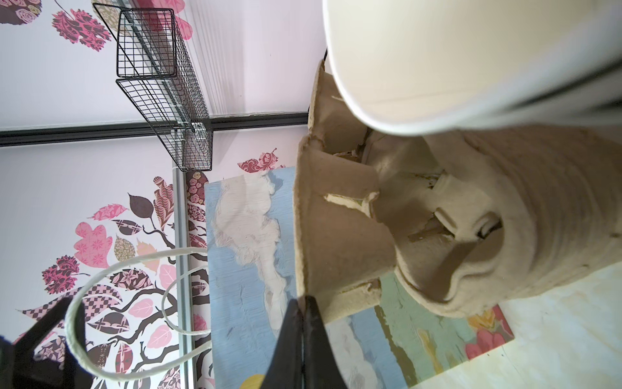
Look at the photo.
depth from camera for the point at [204, 152]
In inches, please. Answer in a sentence.
The point at [204, 152] sits about 27.7 inches away.
From the camera, how far is the point at [266, 136] in inches? Tell me briefly.
Approximately 31.2 inches.
the point at [171, 246] further than 10 inches from cam
yes
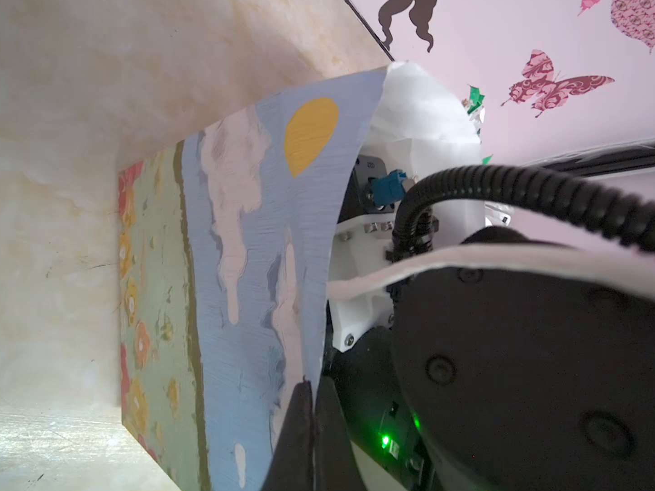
depth from camera for the point at [553, 132]
In inches, please. Answer in a sentence.
The point at [553, 132] sits about 31.0 inches away.
From the camera, how far is the point at [117, 415] in inches? Tell me briefly.
Approximately 10.8 inches.
the point at [99, 297] further than 4.4 inches from cam
yes
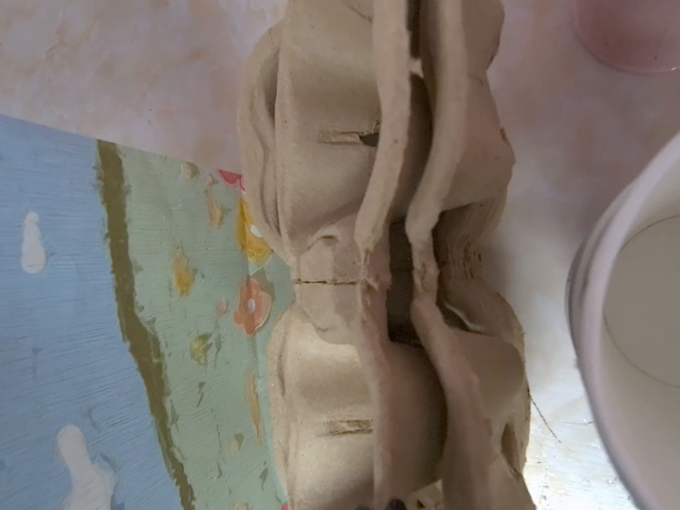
depth from camera for the point at [217, 227]
In inches, please. Answer in a sentence.
The point at [217, 227] sits about 10.0 inches away.
From the camera, how far is the point at [184, 418] in inches? Tell me briefly.
Approximately 8.6 inches.
the point at [213, 39] further than 10 inches from cam
yes
